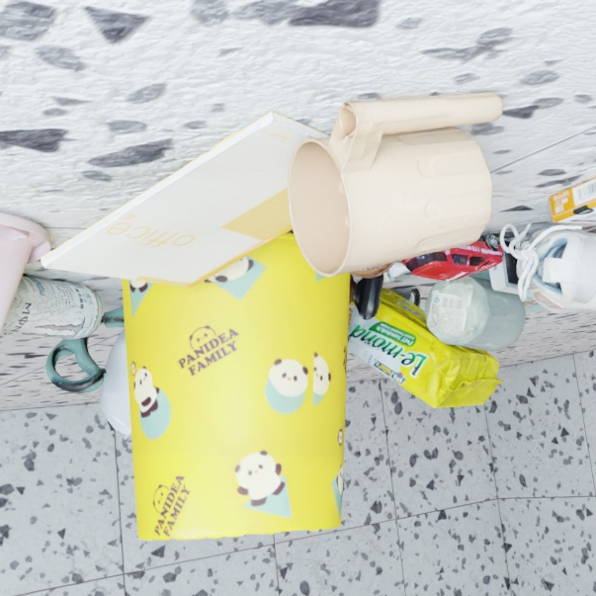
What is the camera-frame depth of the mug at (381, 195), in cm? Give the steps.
Opposite edges: (287, 184), (492, 184)
True size parallel to the image plane ~ 12.5 cm
Size in pixels = 492 - 287 = 205 px
Focal length ~ 910 px
Depth = focal length * true size / size in pixels = 910 * 12.5 / 205 = 55.5 cm
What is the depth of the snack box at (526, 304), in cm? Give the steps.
Opposite edges: (477, 273), (541, 314)
True size parallel to the image plane ~ 10.0 cm
Size in pixels = sqrt((541 - 477)**2 + (314 - 273)**2) = 76 px
Depth = focal length * true size / size in pixels = 910 * 10.0 / 76 = 119.7 cm
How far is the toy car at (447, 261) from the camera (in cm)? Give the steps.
Opposite edges: (410, 274), (499, 246)
True size parallel to the image plane ~ 9.4 cm
Size in pixels = sqrt((499 - 410)**2 + (274 - 246)**2) = 93 px
Depth = focal length * true size / size in pixels = 910 * 9.4 / 93 = 92.0 cm
